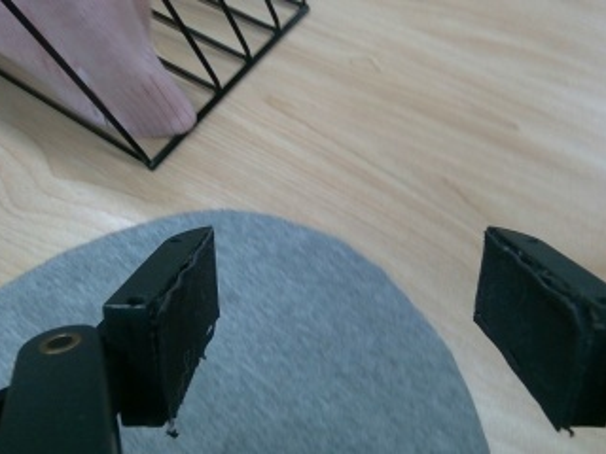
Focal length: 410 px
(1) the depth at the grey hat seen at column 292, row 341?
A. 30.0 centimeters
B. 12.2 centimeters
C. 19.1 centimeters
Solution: C
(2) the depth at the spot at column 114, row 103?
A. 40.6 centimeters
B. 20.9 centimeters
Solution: B
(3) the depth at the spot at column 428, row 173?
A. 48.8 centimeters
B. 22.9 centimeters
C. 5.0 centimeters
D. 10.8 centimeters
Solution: B
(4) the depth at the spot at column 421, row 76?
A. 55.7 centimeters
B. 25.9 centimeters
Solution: B
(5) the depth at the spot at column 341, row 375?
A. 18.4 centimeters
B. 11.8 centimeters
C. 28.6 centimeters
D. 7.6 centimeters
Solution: A
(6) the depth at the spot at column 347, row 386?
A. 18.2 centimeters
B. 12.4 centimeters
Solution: A
